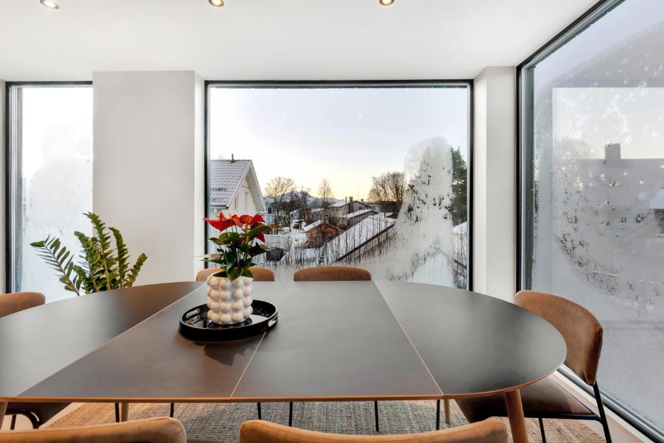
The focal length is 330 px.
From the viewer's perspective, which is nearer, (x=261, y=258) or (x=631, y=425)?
(x=631, y=425)

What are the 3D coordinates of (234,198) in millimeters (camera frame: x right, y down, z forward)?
(-1030, -246, 3512)

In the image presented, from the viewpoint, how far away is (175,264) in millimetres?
3203

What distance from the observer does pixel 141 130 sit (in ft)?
10.5

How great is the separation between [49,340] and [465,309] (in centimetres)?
156

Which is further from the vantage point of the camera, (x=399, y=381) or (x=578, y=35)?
(x=578, y=35)

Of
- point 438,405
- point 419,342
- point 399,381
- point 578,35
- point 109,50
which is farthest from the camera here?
point 109,50

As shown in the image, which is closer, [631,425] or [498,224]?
[631,425]

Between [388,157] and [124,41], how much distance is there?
8.34 ft

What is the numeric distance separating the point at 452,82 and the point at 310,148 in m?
1.63

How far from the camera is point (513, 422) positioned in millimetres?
1049

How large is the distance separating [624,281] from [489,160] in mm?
1553

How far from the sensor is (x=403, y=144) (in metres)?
3.54

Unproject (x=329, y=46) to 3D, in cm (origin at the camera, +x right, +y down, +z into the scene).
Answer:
(-2, -144, 275)

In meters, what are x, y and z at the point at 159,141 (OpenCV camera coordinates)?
(-1.66, -0.77, 3.21)

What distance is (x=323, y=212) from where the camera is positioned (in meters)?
3.57

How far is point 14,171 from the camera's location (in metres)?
3.59

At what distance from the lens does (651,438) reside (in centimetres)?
174

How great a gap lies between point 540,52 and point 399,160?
4.88 feet

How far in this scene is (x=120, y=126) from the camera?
10.5ft

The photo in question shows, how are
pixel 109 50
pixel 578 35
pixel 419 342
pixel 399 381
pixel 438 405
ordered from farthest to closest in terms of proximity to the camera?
pixel 109 50 > pixel 578 35 > pixel 438 405 > pixel 419 342 > pixel 399 381

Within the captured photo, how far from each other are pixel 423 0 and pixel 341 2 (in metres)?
0.53

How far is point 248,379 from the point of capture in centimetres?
85
